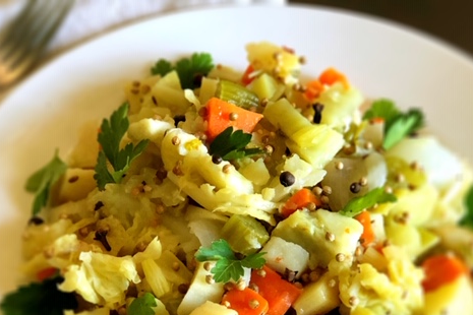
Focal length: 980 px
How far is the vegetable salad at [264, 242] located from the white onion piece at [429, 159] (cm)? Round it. 7 centimeters.
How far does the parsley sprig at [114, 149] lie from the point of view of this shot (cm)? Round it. 33 centimeters.
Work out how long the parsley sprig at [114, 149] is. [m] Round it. 0.03 meters.
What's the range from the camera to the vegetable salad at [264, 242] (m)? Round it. 0.32 meters.
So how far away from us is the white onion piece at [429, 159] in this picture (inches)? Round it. 14 inches.
